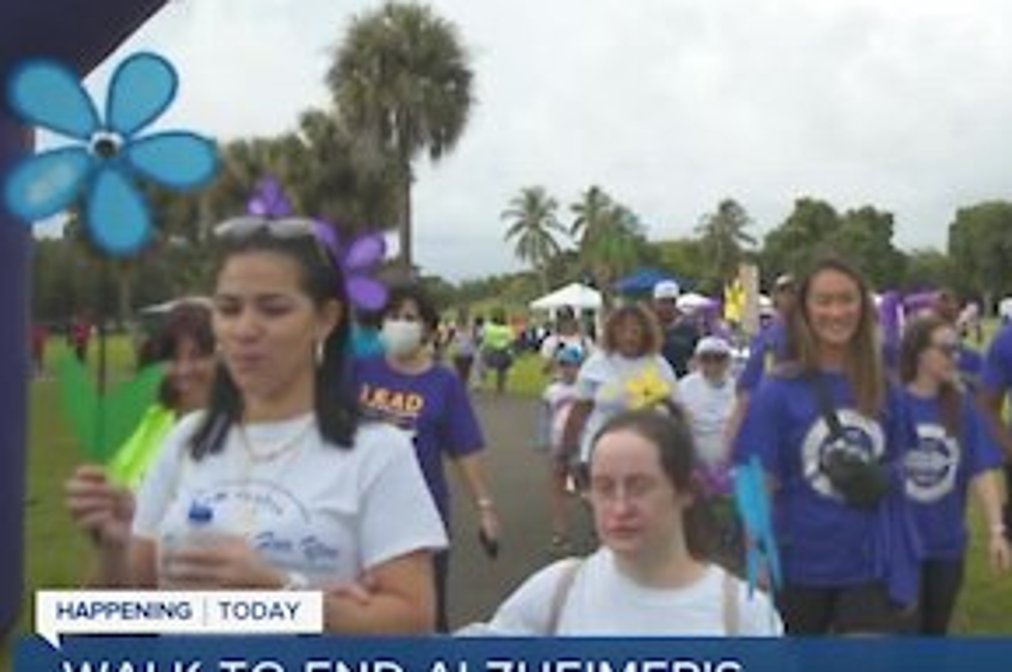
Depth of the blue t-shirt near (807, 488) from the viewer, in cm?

492.1 cm

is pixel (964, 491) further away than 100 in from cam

yes

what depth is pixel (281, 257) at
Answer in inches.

145.4 in

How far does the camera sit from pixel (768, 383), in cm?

485.8 cm

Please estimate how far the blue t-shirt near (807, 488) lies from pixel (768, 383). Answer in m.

0.310 m

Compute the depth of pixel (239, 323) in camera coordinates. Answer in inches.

144.9 in

